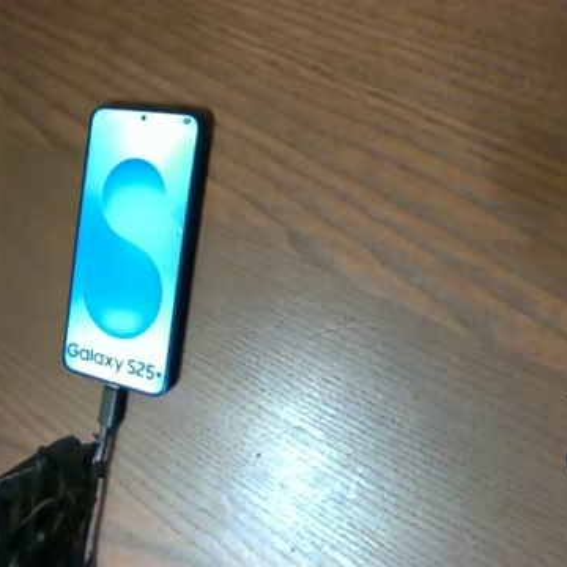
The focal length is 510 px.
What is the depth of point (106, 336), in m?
0.294
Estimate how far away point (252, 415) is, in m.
0.278
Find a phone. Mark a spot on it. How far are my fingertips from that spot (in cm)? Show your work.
Where the fingertips would meet: at (314, 468), depth ≈ 9.5 cm
Phone: at (148, 140), depth ≈ 28.1 cm
Forward = object depth - fingertip depth = 28.1 - 9.5 = 18.6 cm
Right of the fingertips ≈ -9.2 cm
Down from the fingertips ≈ -11.2 cm
Straight-line distance = √(forward² + right² + down²) = √(18.6² + (-9.2)² + (-11.2)²) = 23.6 cm
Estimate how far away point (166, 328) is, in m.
0.281
